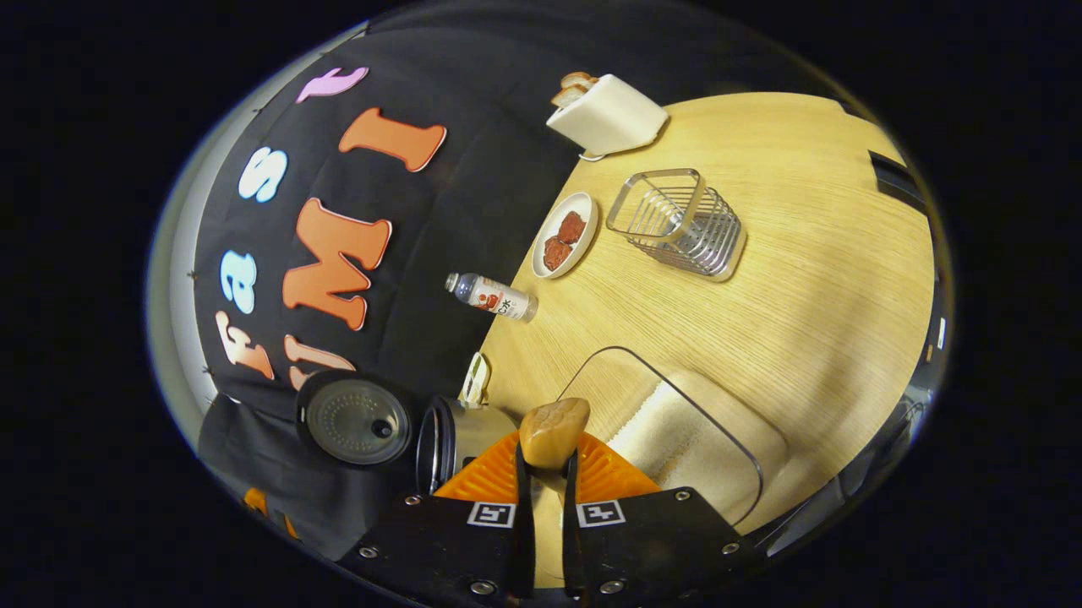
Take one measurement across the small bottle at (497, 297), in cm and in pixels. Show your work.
True size ≈ 18.0 cm
Endpoints: (446, 281), (534, 310)
Size in pixels = √((534 − 446)² + (310 − 281)²) = 93 px
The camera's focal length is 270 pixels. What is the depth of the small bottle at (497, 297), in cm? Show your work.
Depth = focal length × true size ÷ size in pixels = 270 × 18.0 ÷ 93 = 52.3 cm
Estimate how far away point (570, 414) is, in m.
0.108
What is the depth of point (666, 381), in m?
0.215
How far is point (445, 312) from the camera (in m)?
0.752
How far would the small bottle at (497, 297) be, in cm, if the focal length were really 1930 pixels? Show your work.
Depth = focal length × true size ÷ size in pixels = 1930 × 18.0 ÷ 93 = 373.5 cm
